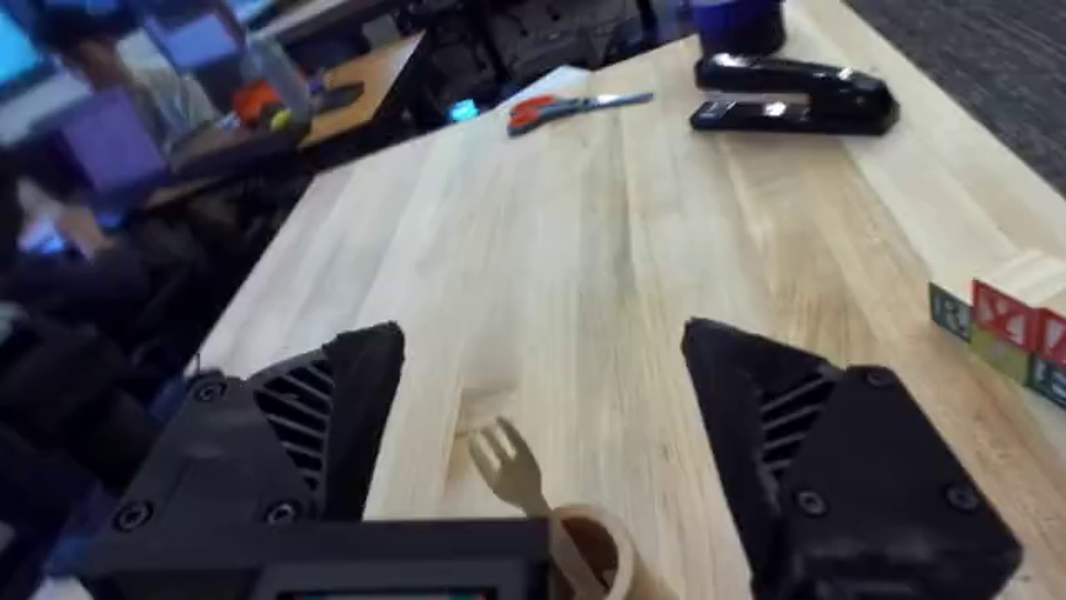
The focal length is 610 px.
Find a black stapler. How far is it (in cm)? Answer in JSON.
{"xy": [845, 105], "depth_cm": 49.5}
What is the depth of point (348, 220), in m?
0.791
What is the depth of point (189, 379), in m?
0.612
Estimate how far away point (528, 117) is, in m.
0.782
